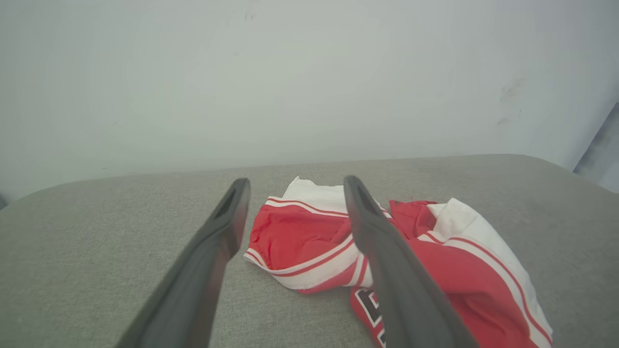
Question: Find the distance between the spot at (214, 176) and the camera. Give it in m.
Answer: Around 0.422 metres.

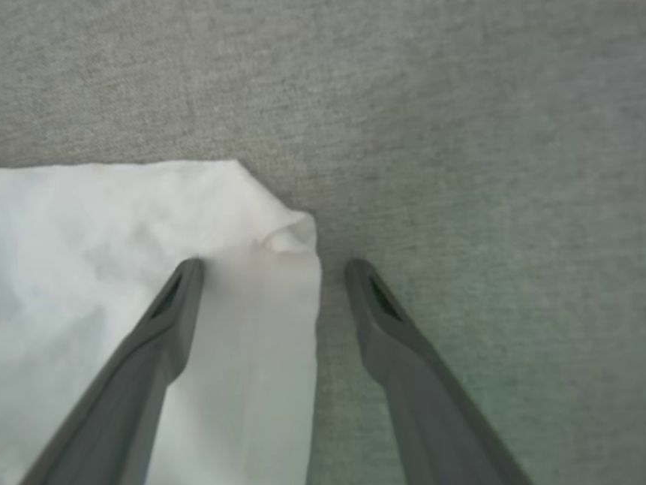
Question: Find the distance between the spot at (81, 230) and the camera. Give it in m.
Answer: Around 0.095 metres.

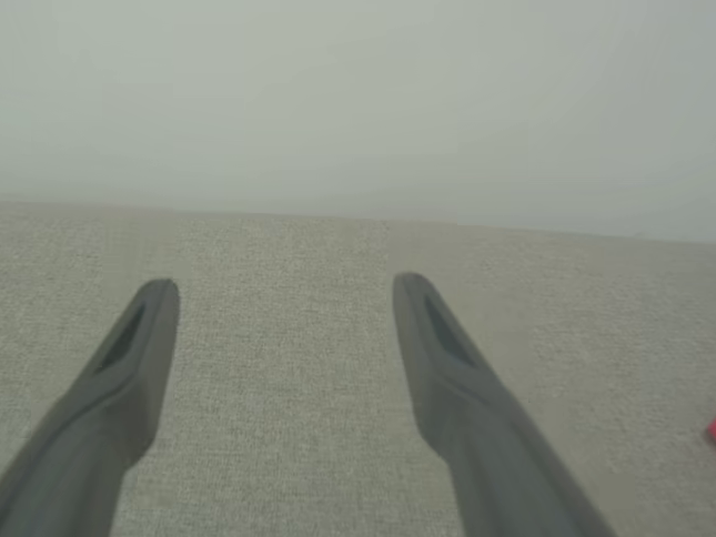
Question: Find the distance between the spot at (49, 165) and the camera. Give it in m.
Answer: Around 0.533 metres.

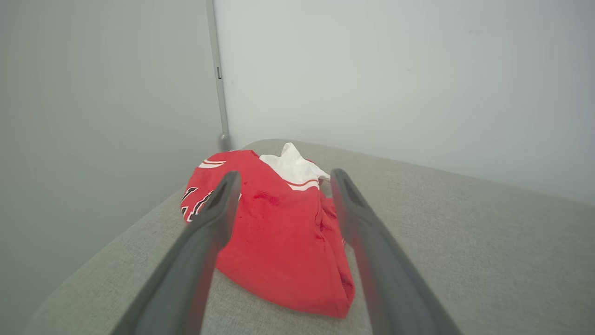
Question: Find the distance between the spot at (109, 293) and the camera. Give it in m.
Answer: Around 0.223 metres.

